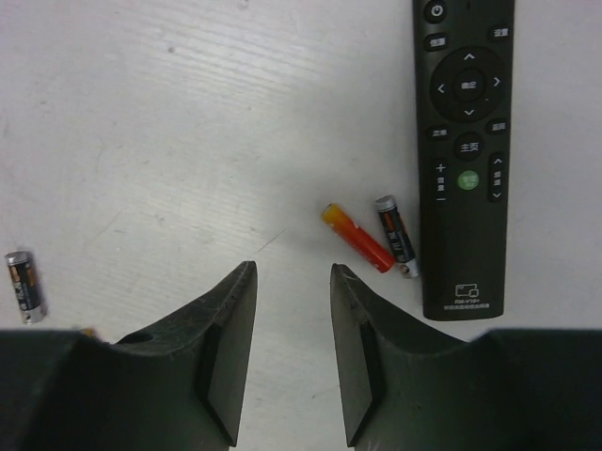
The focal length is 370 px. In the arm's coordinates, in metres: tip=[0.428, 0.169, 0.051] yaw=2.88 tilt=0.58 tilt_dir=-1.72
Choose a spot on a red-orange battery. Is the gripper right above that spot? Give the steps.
Red-orange battery: at (333, 215)
Spot straight below the gripper: (299, 236)
Error right in the picture ≈ 0.017 m
Error up in the picture ≈ 0.014 m
Picture right, in the arm's axes = (cos(yaw), sin(yaw)) = (cos(2.88), sin(2.88)) = (-0.966, 0.259)
Picture up, in the arm's axes = (-sin(yaw), cos(yaw)) = (-0.259, -0.966)
Move = error right * picture right + error up * picture up = 0.017 * (-0.966, 0.259) + 0.014 * (-0.259, -0.966) = (-0.020, -0.009) m
Target = tip + move = (0.428, 0.169) + (-0.020, -0.009) = (0.408, 0.160) m
Length of the move = sqrt((-0.020)^2 + (-0.009)^2) = 0.022 m
Lined up (within 0.02 m)? 0.022 >= 0.02, so no
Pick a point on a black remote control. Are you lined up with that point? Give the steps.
Black remote control: at (463, 37)
Spot straight below the gripper: (299, 236)
Error right in the picture ≈ 0.066 m
Error up in the picture ≈ 0.090 m
Picture right, in the arm's axes = (cos(yaw), sin(yaw)) = (cos(2.88), sin(2.88)) = (-0.966, 0.259)
Picture up, in the arm's axes = (-sin(yaw), cos(yaw)) = (-0.259, -0.966)
Move = error right * picture right + error up * picture up = 0.066 * (-0.966, 0.259) + 0.090 * (-0.259, -0.966) = (-0.087, -0.070) m
Target = tip + move = (0.428, 0.169) + (-0.087, -0.070) = (0.341, 0.099) m
Length of the move = sqrt((-0.087)^2 + (-0.070)^2) = 0.112 m
Lined up (within 0.02 m)? 0.112 >= 0.02, so no
